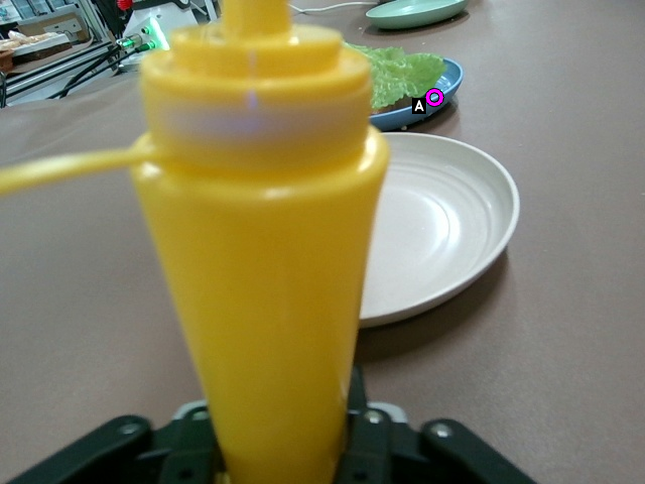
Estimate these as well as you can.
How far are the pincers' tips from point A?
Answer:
Straight-line range from the fingertips to point A: 293 mm.
